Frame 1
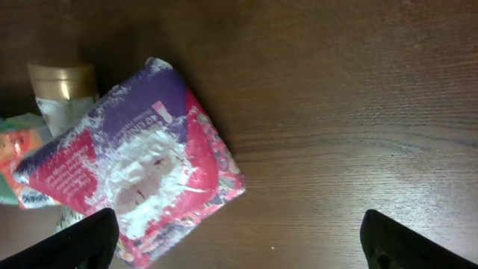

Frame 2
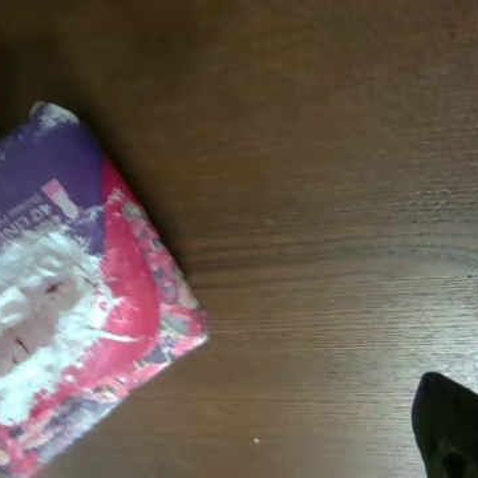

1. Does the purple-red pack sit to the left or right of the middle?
left
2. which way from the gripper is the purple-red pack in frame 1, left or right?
left
